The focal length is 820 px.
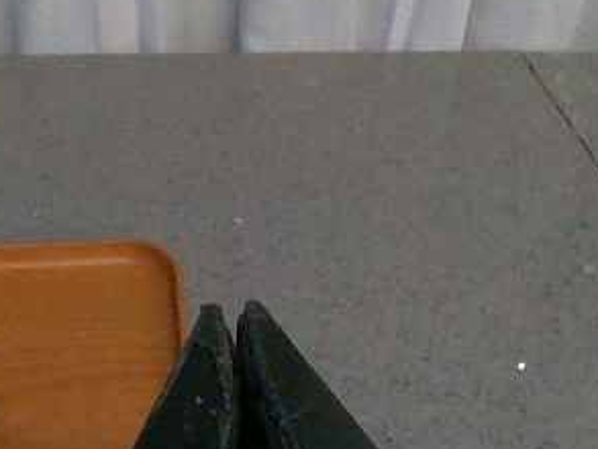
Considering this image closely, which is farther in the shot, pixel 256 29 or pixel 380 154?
pixel 256 29

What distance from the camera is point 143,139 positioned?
567mm

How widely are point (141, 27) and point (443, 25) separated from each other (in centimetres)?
24.8

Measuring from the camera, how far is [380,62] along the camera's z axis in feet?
2.231

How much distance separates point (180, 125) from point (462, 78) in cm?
23.5

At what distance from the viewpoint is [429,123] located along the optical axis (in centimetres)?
61.1

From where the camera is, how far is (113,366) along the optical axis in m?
0.404

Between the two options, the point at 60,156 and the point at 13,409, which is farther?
the point at 60,156

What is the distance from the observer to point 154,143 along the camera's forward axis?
0.565m

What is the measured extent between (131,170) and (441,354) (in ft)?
0.763

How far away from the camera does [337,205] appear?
0.527m

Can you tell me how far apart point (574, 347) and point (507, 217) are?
0.107 meters

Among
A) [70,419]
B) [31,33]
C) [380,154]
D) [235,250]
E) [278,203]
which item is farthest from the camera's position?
[31,33]

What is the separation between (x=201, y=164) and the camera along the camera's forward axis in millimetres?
549

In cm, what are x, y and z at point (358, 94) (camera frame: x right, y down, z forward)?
(4.5, -10.1, 63.9)

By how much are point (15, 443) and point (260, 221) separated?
0.669ft

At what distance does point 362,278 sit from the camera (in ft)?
1.561

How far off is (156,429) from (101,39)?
0.621 metres

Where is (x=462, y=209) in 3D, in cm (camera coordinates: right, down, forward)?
(10.0, -1.1, 53.5)

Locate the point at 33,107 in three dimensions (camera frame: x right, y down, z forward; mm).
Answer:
(-200, -88, 590)

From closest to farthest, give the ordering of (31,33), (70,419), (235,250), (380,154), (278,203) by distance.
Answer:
(70,419) < (235,250) < (278,203) < (380,154) < (31,33)

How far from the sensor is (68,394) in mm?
388
